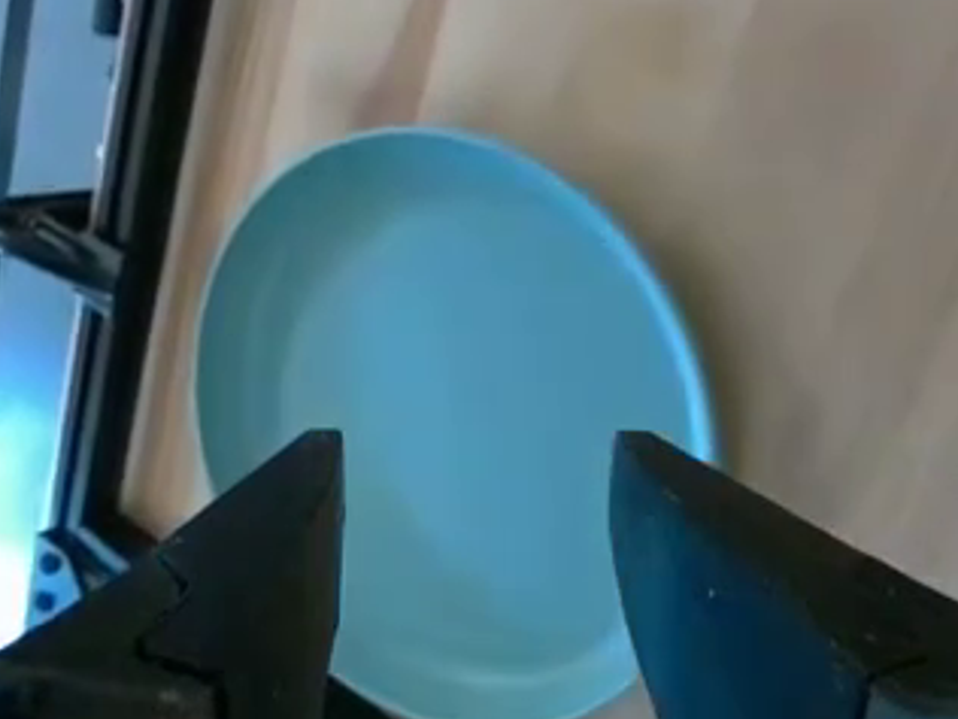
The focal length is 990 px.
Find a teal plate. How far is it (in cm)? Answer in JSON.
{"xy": [441, 420], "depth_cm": 31.5}
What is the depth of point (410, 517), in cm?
32.7
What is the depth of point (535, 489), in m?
0.299
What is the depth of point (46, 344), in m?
1.846
